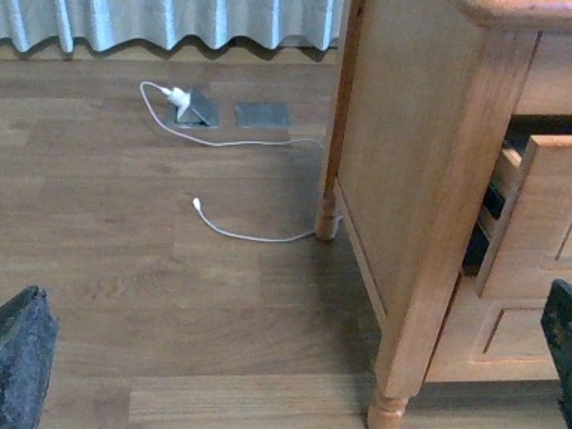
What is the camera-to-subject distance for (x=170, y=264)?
90.6 cm

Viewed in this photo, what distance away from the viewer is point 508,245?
0.485m

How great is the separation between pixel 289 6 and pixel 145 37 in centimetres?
38.7

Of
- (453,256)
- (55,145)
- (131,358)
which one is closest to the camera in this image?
(453,256)

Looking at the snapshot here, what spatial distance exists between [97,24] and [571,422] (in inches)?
59.95

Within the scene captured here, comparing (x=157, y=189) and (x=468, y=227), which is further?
(x=157, y=189)

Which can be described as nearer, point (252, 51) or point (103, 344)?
point (103, 344)

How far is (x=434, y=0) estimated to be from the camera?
474 millimetres

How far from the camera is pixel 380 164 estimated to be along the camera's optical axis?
2.142 ft

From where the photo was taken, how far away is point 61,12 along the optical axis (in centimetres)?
139.5

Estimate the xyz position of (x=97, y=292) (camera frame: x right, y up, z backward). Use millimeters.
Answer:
(-273, -113, -844)

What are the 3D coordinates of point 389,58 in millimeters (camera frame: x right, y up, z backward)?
(104, 158, -607)

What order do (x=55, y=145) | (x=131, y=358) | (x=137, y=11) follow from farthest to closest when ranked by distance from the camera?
(x=137, y=11) → (x=55, y=145) → (x=131, y=358)

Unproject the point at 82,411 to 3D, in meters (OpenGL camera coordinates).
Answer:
(-0.238, -0.231, -0.683)

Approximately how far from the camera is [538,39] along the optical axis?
40.2 cm

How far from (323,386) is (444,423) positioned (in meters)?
0.145

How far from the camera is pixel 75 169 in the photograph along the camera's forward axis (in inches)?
42.79

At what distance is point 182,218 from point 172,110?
39.9 centimetres

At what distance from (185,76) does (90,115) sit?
0.296m

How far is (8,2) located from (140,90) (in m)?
0.386

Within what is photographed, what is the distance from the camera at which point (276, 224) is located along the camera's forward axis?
39.96 inches

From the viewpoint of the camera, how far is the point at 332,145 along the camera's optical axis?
34.04 inches

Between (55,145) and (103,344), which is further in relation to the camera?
(55,145)
